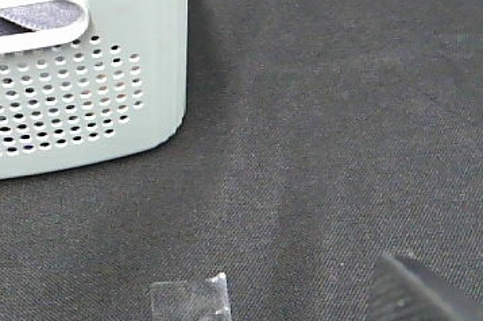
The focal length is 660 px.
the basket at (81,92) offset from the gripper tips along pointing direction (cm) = 26.6
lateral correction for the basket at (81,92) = left
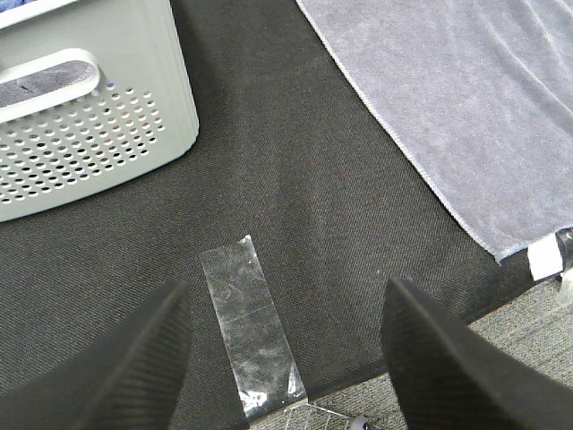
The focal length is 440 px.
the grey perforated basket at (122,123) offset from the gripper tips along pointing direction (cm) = 23.0
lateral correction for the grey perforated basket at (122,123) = left
